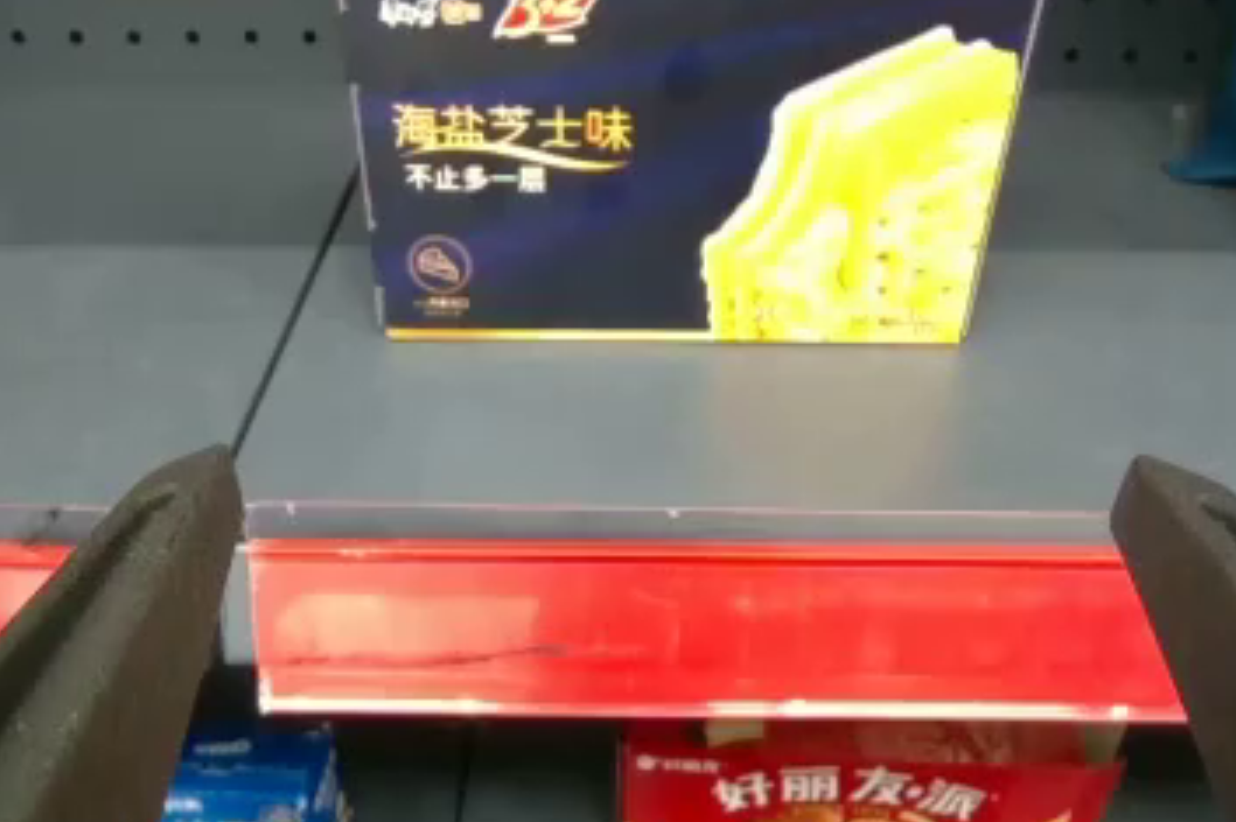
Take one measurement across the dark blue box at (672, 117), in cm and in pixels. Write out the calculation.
True span ~ 17.0 cm
Edges: (353, 113), (1018, 122)
Apparent span = sqrt((1018 - 353)**2 + (122 - 113)**2) = 665 px
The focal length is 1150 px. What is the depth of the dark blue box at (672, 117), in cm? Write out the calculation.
Depth = focal length * true span / apparent span = 1150 * 17.0 / 665 = 29.4 cm
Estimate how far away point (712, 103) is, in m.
0.295
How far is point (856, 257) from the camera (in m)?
0.320
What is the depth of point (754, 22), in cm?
28.2
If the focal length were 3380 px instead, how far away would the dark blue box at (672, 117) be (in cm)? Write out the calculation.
Depth = focal length * true span / apparent span = 3380 * 17.0 / 665 = 86.4 cm
